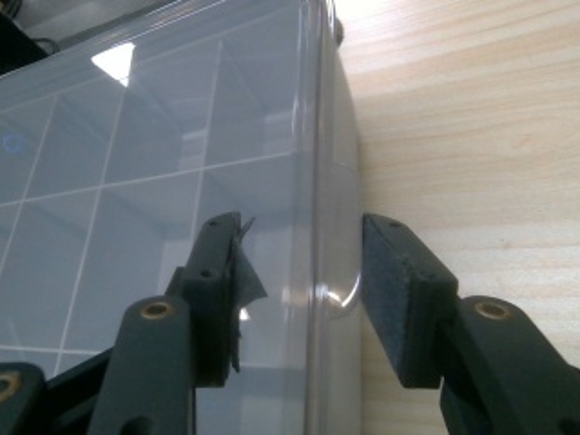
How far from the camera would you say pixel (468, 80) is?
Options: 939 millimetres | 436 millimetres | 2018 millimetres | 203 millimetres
203 millimetres
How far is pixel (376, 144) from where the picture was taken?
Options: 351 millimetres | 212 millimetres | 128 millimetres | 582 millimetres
212 millimetres
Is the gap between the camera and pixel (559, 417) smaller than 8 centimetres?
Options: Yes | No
Yes
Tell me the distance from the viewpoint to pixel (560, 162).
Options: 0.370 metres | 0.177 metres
0.177 metres
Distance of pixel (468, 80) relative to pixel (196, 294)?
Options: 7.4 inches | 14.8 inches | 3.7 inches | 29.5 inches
7.4 inches
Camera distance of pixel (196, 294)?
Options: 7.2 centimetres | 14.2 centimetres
7.2 centimetres
